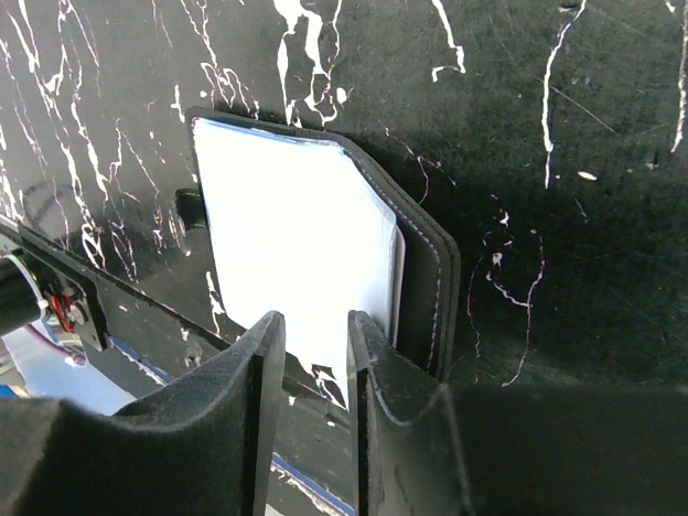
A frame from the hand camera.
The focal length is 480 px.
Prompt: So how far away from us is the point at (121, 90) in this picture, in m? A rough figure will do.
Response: 0.24 meters

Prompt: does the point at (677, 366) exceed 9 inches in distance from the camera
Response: no

